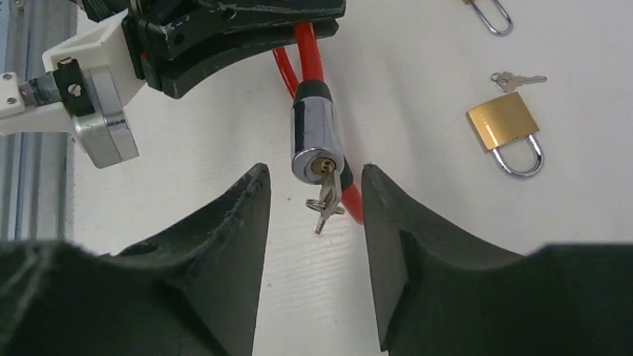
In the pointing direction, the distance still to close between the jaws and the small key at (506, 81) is 19 centimetres.
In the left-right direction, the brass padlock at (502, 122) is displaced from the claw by 16 centimetres right.
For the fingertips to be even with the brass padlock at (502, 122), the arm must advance 14 centimetres.
